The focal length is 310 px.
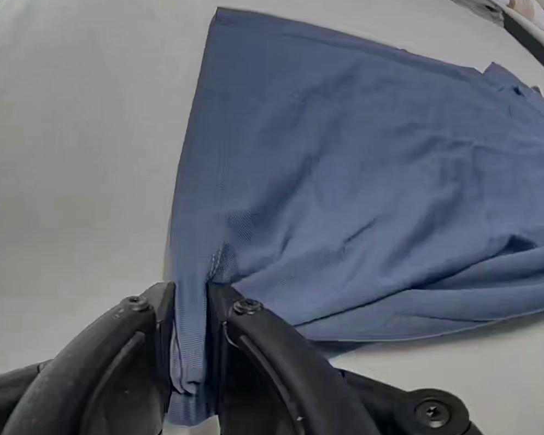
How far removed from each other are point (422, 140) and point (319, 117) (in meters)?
0.101

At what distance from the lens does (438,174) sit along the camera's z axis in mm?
239

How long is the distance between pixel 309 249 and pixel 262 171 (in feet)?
0.197

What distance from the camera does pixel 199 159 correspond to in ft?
0.654

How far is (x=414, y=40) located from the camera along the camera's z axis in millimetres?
421

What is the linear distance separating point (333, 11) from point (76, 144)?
42.5 centimetres

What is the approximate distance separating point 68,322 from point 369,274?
6.64 inches

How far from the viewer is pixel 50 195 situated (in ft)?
0.529

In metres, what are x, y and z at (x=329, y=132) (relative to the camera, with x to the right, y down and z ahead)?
(0.048, -0.066, 0.241)

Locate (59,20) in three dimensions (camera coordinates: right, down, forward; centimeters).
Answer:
(-25.4, -23.7, 26.1)

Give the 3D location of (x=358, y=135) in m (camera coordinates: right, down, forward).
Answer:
(0.073, -0.064, 0.247)

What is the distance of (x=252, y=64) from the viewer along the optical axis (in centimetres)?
26.8

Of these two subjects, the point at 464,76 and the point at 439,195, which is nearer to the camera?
the point at 439,195

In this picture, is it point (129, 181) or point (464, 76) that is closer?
point (129, 181)

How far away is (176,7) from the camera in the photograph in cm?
31.9

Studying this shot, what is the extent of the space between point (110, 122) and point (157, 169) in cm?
5.9

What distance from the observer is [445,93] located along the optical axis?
32.0cm

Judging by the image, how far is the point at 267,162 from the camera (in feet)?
0.682

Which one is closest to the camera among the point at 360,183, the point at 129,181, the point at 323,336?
the point at 323,336

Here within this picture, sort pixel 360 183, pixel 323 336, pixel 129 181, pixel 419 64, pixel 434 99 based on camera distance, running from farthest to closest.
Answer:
pixel 419 64 → pixel 434 99 → pixel 360 183 → pixel 129 181 → pixel 323 336

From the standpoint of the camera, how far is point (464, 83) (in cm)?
35.0

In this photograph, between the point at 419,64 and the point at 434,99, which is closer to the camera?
the point at 434,99

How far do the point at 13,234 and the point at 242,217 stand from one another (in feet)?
0.465
